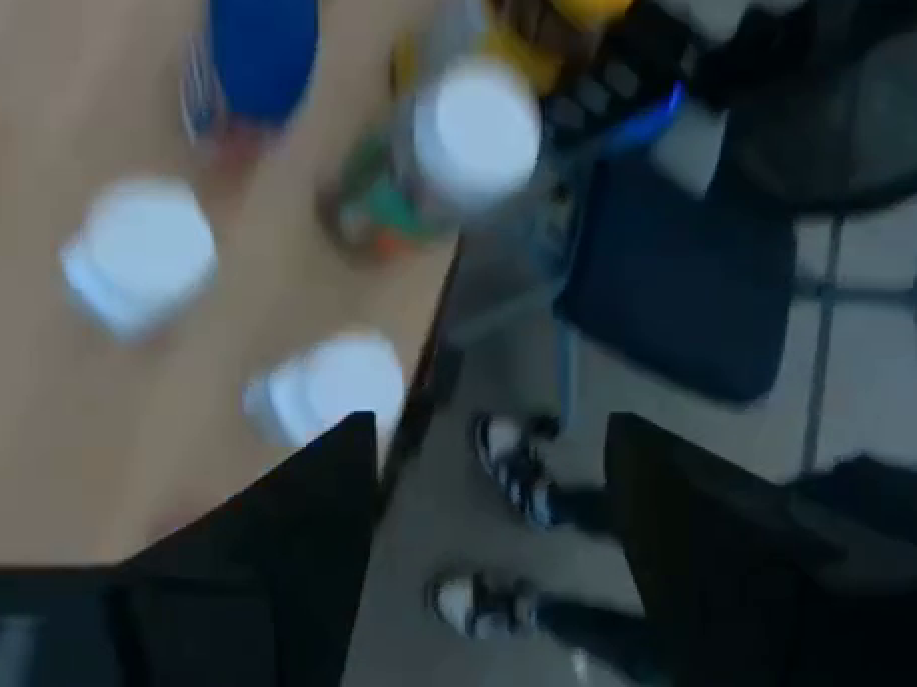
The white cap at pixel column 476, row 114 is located 175 mm from the end effector's fingertips.
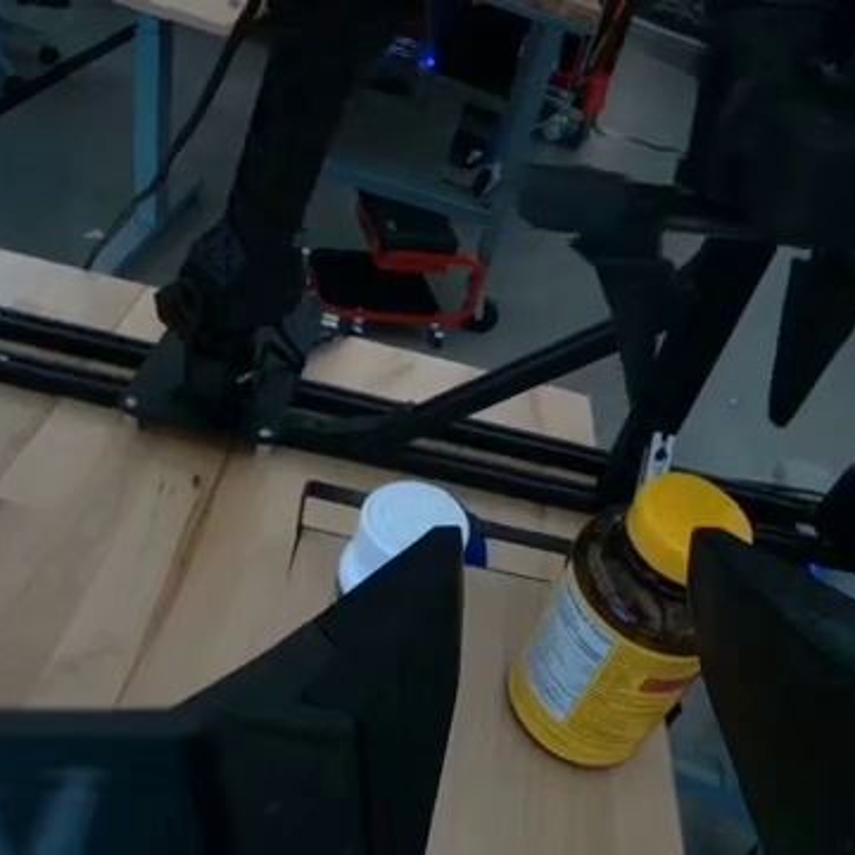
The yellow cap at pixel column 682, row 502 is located 195 mm from the end effector's fingertips.
